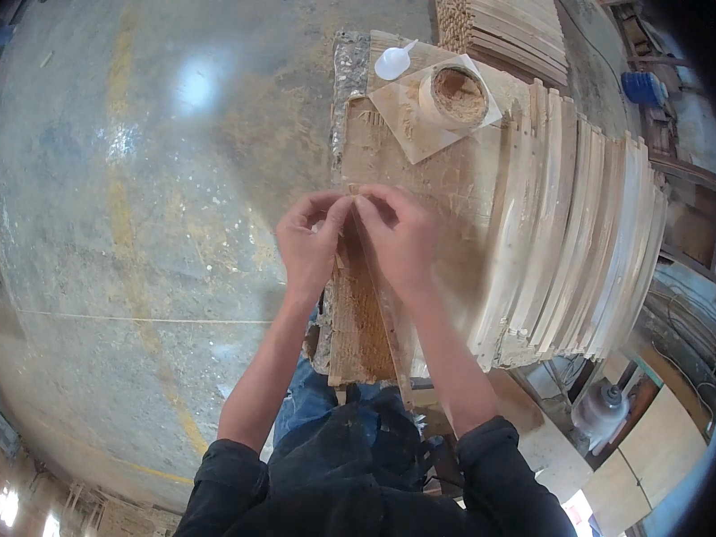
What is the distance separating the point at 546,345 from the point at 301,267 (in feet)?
1.60

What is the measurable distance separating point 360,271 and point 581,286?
16.85 inches

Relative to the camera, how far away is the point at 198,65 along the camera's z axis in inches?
30.27

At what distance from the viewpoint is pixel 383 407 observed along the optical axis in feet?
1.71

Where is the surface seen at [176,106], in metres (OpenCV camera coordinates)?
(-0.727, -0.693, 0.812)

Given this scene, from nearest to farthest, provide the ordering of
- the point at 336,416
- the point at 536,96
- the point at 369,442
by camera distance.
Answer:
the point at 536,96, the point at 369,442, the point at 336,416

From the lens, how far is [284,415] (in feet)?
1.63

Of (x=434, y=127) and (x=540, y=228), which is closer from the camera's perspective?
(x=434, y=127)

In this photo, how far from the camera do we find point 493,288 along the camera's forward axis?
1.383 ft

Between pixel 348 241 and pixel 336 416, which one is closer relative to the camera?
pixel 348 241

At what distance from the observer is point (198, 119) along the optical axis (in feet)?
2.80

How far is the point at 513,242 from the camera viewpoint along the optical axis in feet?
1.30

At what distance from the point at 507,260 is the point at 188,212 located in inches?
44.79

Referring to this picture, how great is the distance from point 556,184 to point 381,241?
320 mm

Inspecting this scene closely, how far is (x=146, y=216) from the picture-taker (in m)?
0.96

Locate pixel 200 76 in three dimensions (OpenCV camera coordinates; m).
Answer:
(-0.614, -0.807, 0.789)

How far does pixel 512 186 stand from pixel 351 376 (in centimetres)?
41.5

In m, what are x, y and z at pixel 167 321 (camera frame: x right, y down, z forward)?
(-0.972, 0.266, 1.150)

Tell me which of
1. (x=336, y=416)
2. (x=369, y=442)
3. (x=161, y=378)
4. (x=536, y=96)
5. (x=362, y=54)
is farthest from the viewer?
(x=161, y=378)

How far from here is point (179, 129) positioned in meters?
0.85

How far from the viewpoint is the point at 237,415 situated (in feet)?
0.96

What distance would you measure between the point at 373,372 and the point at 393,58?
0.48m

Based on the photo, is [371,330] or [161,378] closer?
[371,330]
